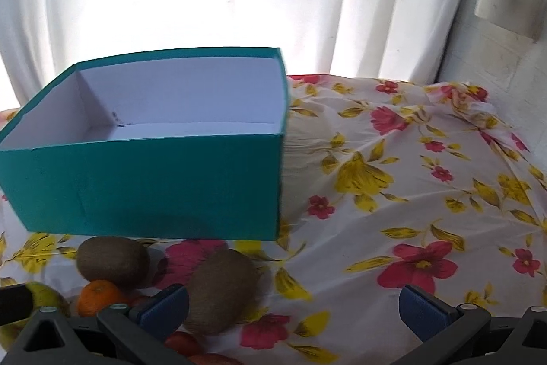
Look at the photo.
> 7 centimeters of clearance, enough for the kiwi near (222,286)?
Yes.
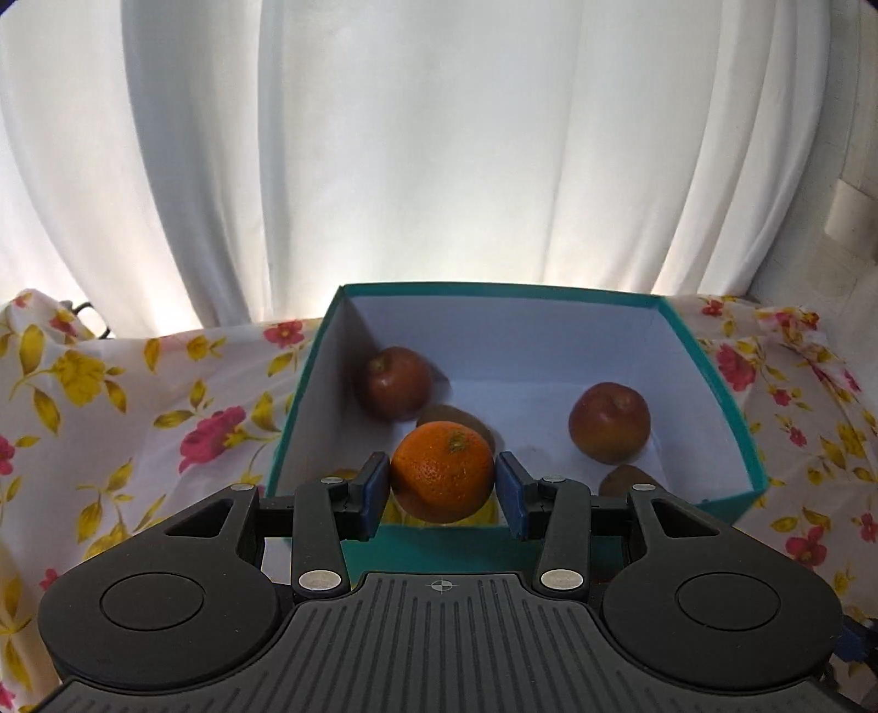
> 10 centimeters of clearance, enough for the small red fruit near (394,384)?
Yes.
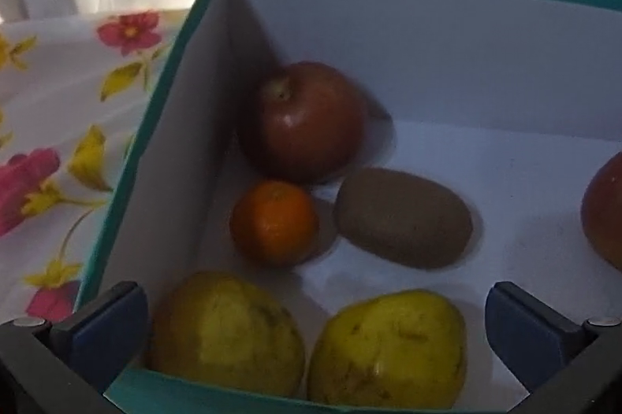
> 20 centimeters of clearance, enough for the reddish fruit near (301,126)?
Yes.
